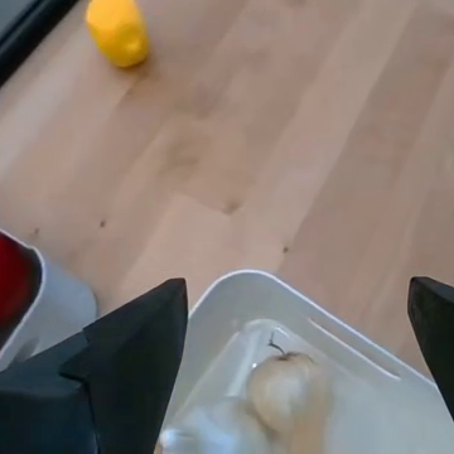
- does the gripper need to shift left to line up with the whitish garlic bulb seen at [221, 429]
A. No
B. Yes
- B. Yes
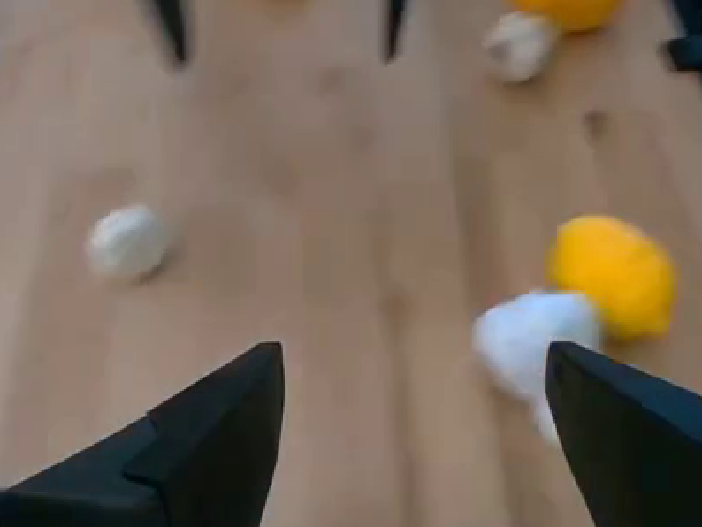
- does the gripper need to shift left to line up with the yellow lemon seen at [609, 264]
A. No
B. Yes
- A. No
